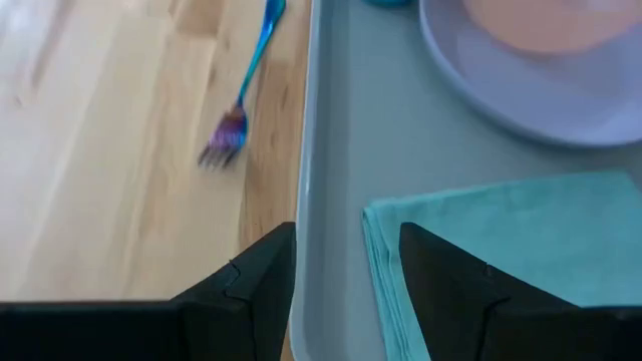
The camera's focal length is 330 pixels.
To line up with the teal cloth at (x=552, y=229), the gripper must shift right.
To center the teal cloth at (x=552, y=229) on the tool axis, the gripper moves 6.7 inches right and 2.6 inches down.
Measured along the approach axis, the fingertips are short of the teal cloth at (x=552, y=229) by 5.2 inches.
